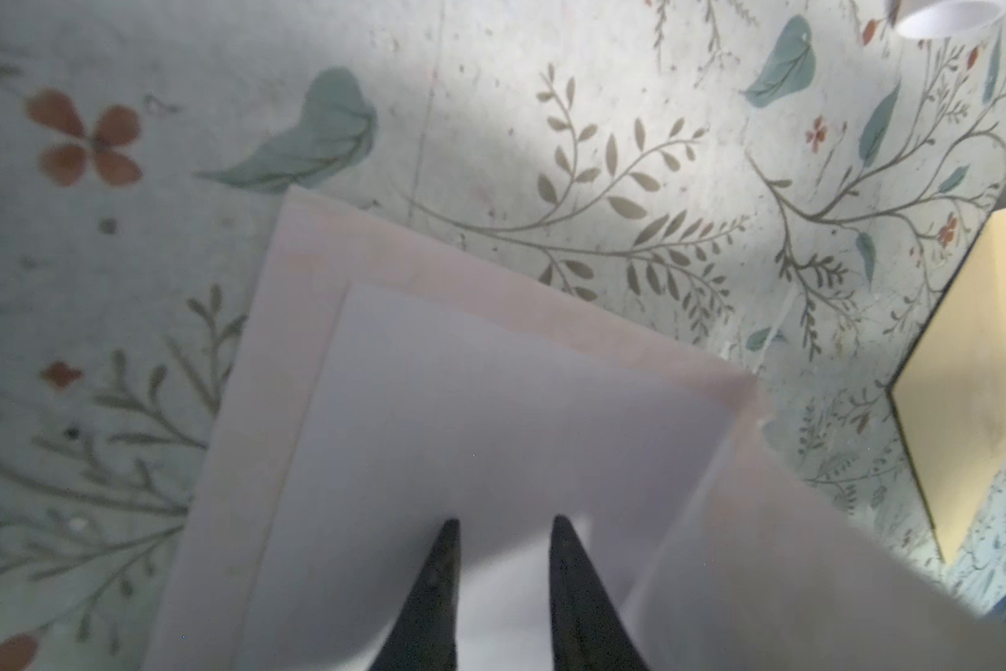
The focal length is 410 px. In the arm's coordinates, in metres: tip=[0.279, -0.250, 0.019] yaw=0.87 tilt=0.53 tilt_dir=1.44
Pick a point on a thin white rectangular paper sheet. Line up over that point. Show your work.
Thin white rectangular paper sheet: pixel (488, 416)
Going straight down, the gripper lands at: (487, 526)
Error right in the image ≈ 0.000 m
Error up in the image ≈ 0.028 m
Image right, in the arm's axes = (cos(yaw), sin(yaw)) = (cos(0.87), sin(0.87)) = (0.645, 0.764)
Image up, in the arm's axes = (-sin(yaw), cos(yaw)) = (-0.764, 0.645)
Move = error right * image right + error up * image up = 0.000 * (0.645, 0.764) + 0.028 * (-0.764, 0.645) = (-0.021, 0.018) m
Goal = tip + move = (0.279, -0.250) + (-0.021, 0.018) = (0.258, -0.232) m
Length of the move = sqrt((-0.021)^2 + 0.018^2) = 0.028 m
Lined up before moving (within 0.02 m)? 0.028 >= 0.02, so no
